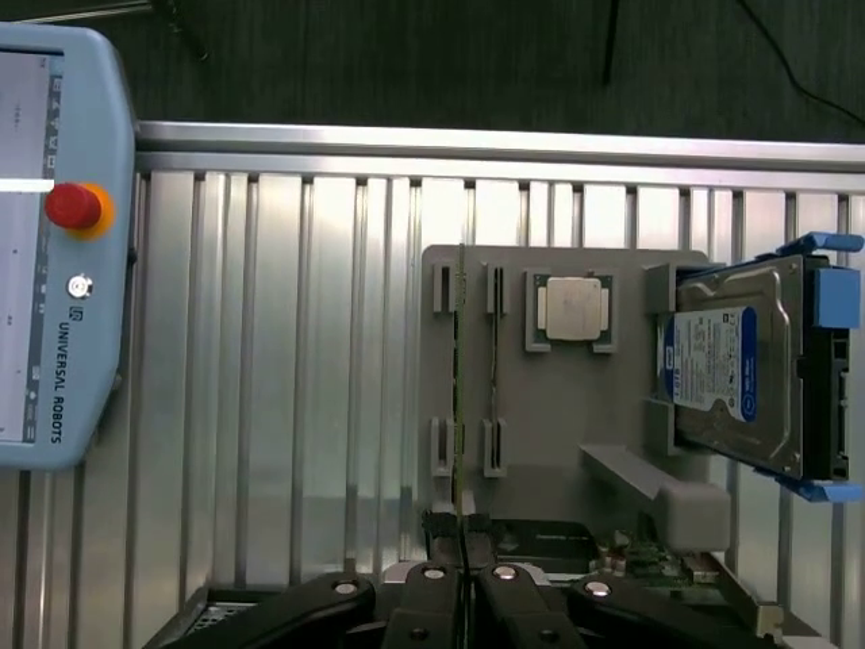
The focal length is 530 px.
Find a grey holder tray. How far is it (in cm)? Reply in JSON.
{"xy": [541, 448], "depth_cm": 37.9}
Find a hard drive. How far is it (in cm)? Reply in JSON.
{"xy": [737, 363], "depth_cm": 28.0}
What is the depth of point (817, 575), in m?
0.387
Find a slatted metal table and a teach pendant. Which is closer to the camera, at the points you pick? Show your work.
Slatted metal table: pixel (272, 380), depth ≈ 38.4 cm
Teach pendant: pixel (54, 244), depth ≈ 34.6 cm
Comparison: 34.6 < 38.4
Answer: teach pendant
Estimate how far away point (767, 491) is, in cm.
38.8
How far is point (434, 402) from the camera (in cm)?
38.0
